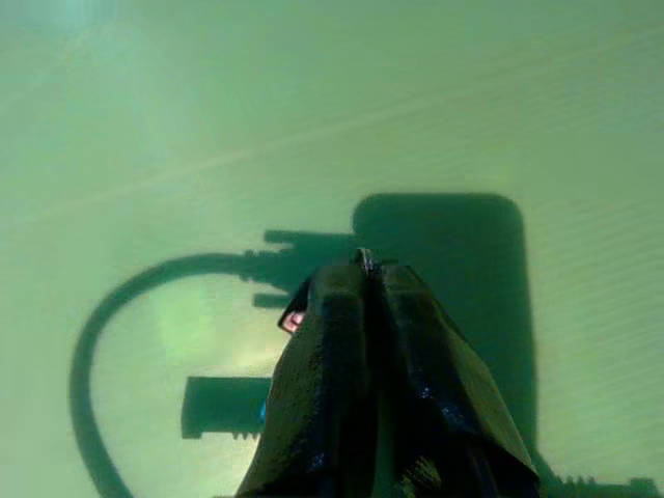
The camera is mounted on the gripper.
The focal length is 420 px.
> Check if the small metal key near (363,256) is closer to camera than the point at (84,36). Reply YES or NO.
YES
> quick q: the point at (101,407) under 220 millimetres from the cam? Reply YES or NO.
YES
> I want to know how far the point at (344,134) is from the camera. I need it in millimetres. No need to be exact.
About 121 millimetres.
> Can you tell how far the point at (35,336) is from the camera? I need it in millimetres. No need to be exact.
It's roughly 109 millimetres from the lens.
> Camera distance of the point at (283,237)? I need it in millimetres. No need to be exact.
Its depth is about 115 millimetres.
> Depth to the point at (640,205), please. I need it in millimetres. No need to be exact.
That's 115 millimetres.
> Let me check the distance from the small metal key near (363,256) to the point at (84,36). I need it in millimetres. No need to be exact.
About 117 millimetres, straight-line.
